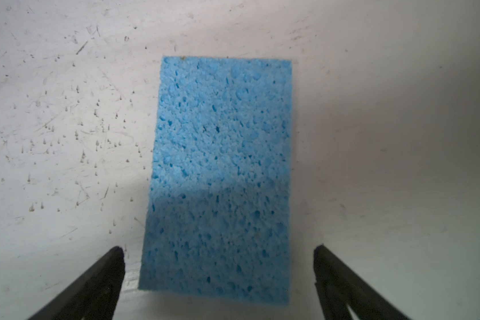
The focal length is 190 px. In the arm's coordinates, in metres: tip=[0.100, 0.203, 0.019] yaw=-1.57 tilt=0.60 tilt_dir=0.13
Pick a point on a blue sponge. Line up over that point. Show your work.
Blue sponge: at (215, 250)
Where the gripper would land: (217, 252)
Error right in the image ≈ -0.001 m
Error up in the image ≈ 0.001 m
Image right, in the arm's axes = (cos(yaw), sin(yaw)) = (cos(-1.57), sin(-1.57)) = (0.001, -1.000)
Image up, in the arm's axes = (-sin(yaw), cos(yaw)) = (1.000, 0.001)
Move = error right × image right + error up × image up = -0.001 × (0.001, -1.000) + 0.001 × (1.000, 0.001) = (0.001, 0.001) m
Goal = tip + move = (0.100, 0.203) + (0.001, 0.001) = (0.101, 0.204) m
Length of the move = √(0.001² + 0.001²) = 0.001 m
Lined up already (within 0.02 m)? 0.001 < 0.02, so yes
